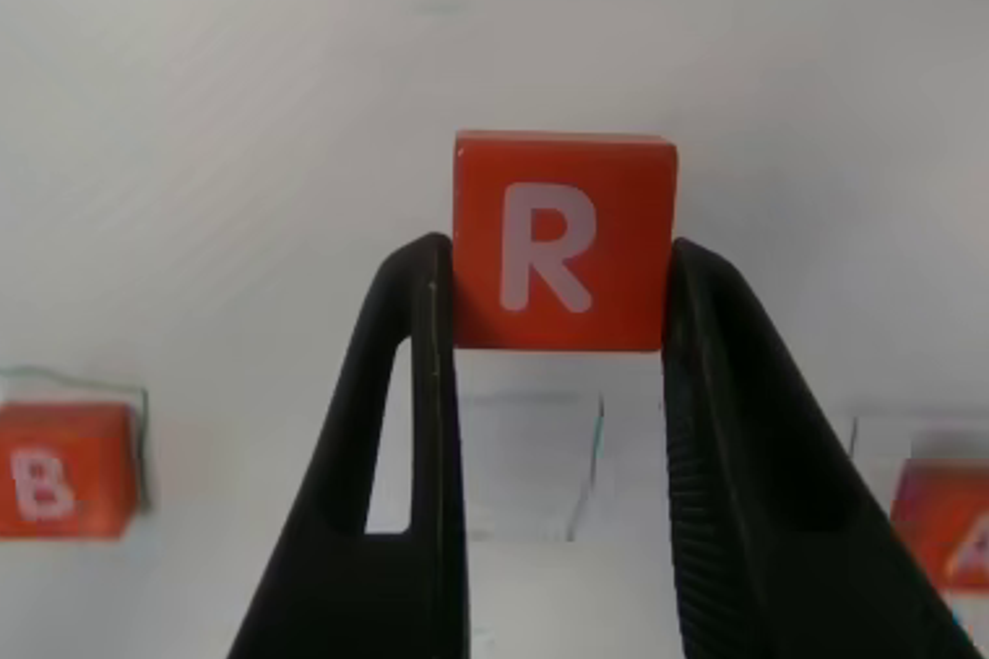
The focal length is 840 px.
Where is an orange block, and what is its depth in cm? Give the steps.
Position in the image: (53, 446)
Edge pixels: (55, 405), (55, 537)
Apparent size = 537 - 405 = 132 px
True size ≈ 3.1 cm
Depth = focal length * true size / apparent size = 840 * 3.1 / 132 = 19.7 cm
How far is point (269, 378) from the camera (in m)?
0.20
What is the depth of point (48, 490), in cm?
19.5
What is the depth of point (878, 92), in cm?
19.2
